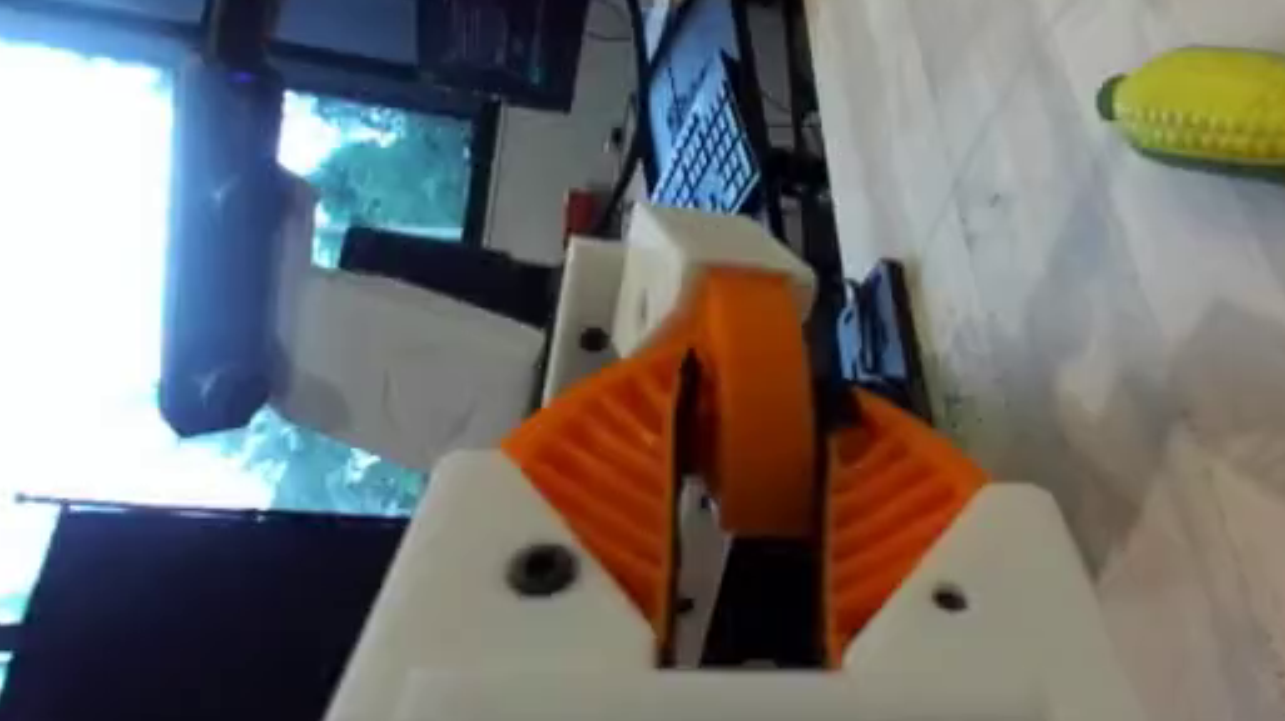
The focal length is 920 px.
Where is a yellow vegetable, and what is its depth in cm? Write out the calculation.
Pixel: (1246, 111)
Endpoints: (1237, 175), (1249, 50)
Span in the image = sqrt((1249 - 1237)^2 + (175 - 50)^2) = 126 px
Actual span ≈ 3.4 cm
Depth = focal length * actual span / span in the image = 920 * 3.4 / 126 = 24.8 cm
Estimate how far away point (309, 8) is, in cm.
346.6
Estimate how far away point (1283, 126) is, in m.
0.23
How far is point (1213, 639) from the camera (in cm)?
26.4
